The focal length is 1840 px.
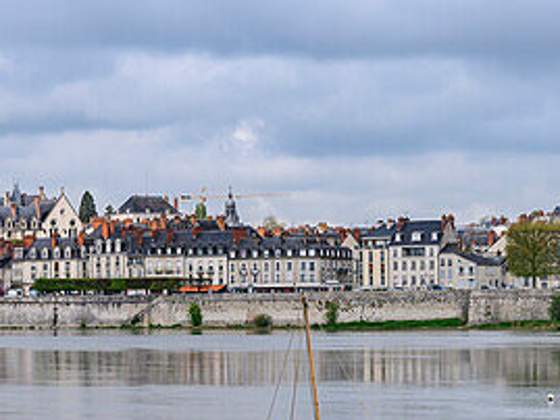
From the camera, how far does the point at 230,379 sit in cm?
6800

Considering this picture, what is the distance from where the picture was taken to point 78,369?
77.9 metres

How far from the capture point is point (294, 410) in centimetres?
5069

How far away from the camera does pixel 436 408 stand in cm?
5107

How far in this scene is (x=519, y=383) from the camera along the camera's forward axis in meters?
61.4
